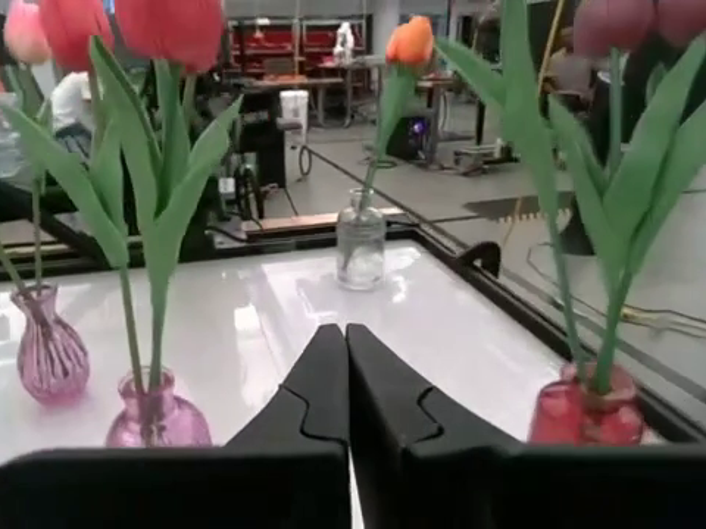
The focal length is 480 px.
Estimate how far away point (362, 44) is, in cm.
453.1
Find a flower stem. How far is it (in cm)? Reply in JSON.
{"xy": [138, 376], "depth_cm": 26.6}
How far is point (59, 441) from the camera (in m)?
0.401
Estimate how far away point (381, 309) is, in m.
0.600
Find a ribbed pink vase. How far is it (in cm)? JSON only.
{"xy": [50, 354], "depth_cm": 43.0}
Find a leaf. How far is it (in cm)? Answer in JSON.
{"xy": [630, 196], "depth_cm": 23.3}
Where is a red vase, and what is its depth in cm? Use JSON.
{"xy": [580, 418], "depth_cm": 25.0}
